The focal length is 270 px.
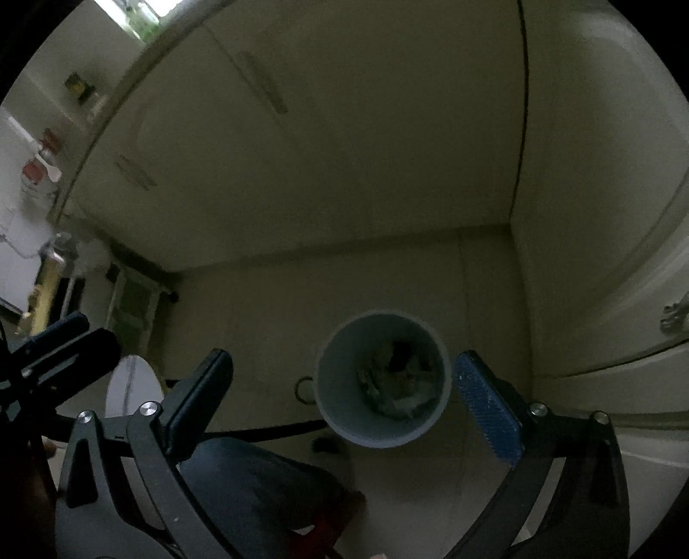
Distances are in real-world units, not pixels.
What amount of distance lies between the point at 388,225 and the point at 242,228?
1.353 ft

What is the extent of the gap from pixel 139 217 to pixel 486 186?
98.5 cm

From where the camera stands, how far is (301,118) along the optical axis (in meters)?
0.39

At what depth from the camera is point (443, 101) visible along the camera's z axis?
1.077ft

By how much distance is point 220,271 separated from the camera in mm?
1001

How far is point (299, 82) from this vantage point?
322 millimetres

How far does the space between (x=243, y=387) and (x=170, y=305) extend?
0.61m

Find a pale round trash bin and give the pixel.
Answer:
[340,404]

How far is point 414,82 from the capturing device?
30.6 centimetres

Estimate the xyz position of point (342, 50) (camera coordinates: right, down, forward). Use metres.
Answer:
(0.004, -0.316, 0.267)

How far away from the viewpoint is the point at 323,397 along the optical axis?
44.2cm

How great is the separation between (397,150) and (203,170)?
414 millimetres

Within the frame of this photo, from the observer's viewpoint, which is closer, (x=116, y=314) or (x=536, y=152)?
(x=536, y=152)

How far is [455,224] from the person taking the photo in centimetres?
64.3

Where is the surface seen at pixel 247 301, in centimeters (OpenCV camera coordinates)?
(-32.3, 8.1, 89.0)

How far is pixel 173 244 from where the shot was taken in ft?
2.73

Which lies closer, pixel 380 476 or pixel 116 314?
pixel 380 476

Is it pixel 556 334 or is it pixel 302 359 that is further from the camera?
pixel 302 359
